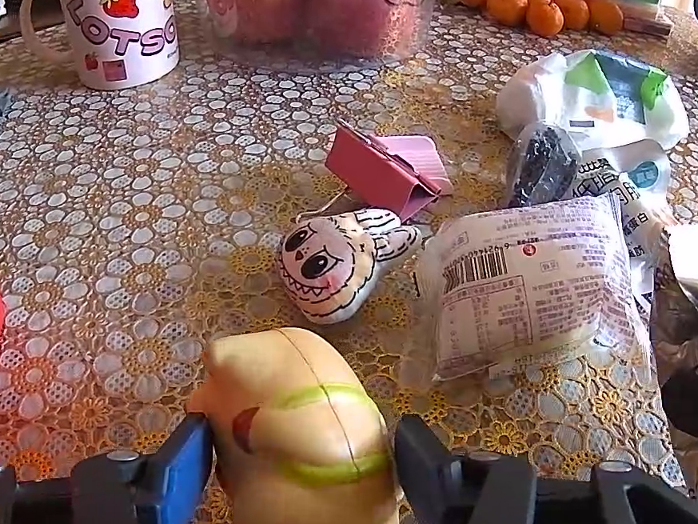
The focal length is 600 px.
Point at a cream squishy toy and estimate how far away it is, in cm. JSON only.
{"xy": [310, 455], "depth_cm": 12.4}
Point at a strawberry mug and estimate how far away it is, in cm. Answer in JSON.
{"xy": [118, 15], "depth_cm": 35.6}
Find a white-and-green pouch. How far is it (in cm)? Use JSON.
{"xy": [598, 95], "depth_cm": 30.0}
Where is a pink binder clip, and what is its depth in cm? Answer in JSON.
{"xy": [390, 167], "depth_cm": 26.4}
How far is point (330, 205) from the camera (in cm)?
29.2
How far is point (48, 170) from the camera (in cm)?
32.7
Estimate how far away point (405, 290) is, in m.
0.250
